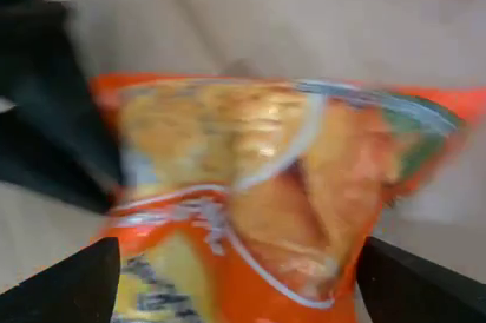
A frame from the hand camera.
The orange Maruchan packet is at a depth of 105 millimetres.
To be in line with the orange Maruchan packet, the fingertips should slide 5 millimetres to the right.
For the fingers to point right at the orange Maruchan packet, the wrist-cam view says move up.
